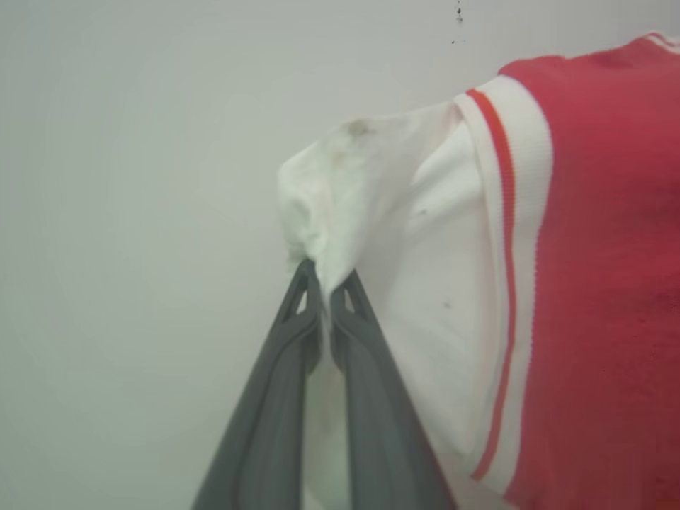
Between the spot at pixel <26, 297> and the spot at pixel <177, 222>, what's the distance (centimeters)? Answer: 16.5 cm
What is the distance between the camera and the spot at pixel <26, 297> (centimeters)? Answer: 30.3 cm
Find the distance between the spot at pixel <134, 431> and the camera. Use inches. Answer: 11.8 in
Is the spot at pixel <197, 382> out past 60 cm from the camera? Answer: no
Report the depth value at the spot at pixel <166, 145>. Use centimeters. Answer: 25.8 cm
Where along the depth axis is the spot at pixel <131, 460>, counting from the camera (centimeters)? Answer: 31.0 cm
